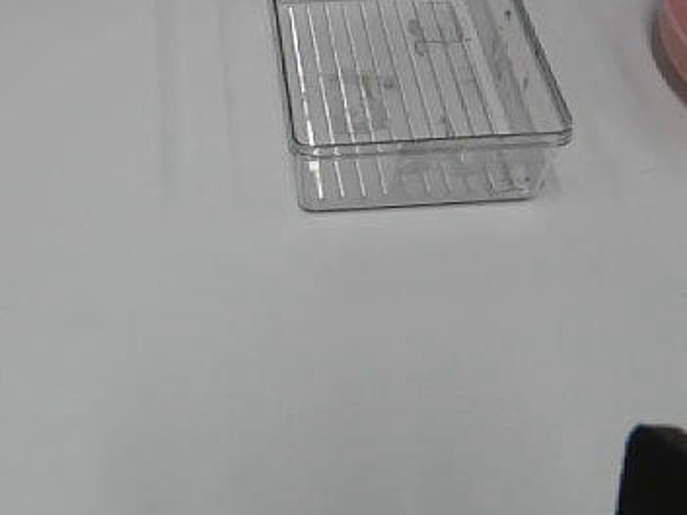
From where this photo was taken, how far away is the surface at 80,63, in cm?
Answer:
approx. 54.3 cm
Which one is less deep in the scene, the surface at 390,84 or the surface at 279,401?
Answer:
the surface at 279,401
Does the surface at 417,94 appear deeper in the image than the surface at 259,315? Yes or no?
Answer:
yes
